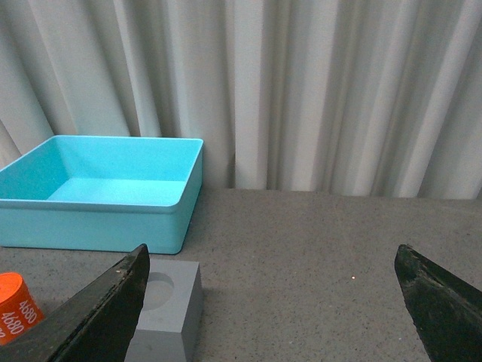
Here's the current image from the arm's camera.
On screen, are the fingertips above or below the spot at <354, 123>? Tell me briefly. In the image, the fingertips are below the spot at <354, 123>.
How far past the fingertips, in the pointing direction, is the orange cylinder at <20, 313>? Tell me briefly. 5.2 inches ahead.
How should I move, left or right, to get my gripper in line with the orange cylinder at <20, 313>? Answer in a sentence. The answer is left.
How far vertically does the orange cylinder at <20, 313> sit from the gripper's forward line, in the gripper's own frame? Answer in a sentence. The orange cylinder at <20, 313> is 8.3 inches down.
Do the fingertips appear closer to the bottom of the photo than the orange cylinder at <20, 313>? No.
